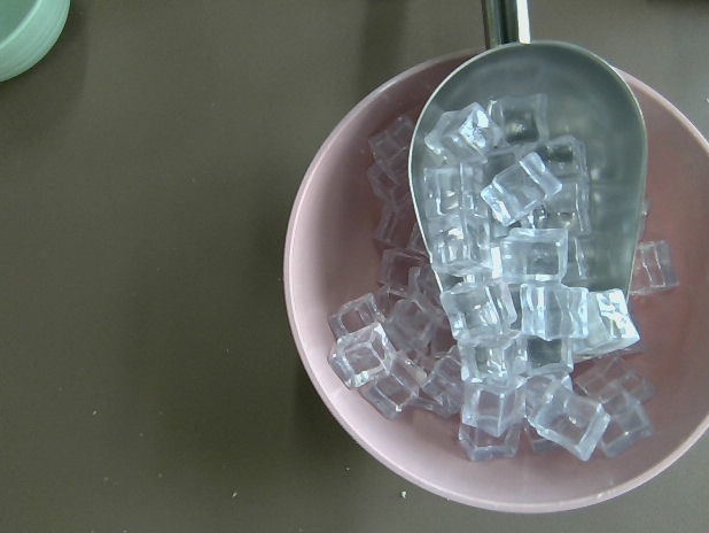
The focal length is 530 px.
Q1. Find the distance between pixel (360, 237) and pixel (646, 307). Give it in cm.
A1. 15.6cm

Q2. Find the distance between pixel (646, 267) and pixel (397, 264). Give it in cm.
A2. 12.6cm

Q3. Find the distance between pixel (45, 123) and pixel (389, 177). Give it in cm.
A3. 23.3cm

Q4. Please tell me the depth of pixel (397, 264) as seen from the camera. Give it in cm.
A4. 29.7cm

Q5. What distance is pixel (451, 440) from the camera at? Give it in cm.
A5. 26.6cm

